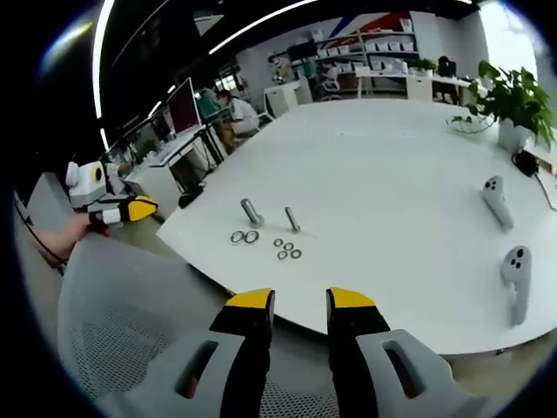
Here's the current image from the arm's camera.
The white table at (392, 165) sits 40.9 cm from the camera.
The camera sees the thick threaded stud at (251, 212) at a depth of 36.9 cm.
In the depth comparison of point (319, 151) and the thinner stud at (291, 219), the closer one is the thinner stud at (291, 219).
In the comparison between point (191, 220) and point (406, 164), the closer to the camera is point (406, 164).
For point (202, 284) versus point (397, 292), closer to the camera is point (397, 292).
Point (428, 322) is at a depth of 15.9 cm.
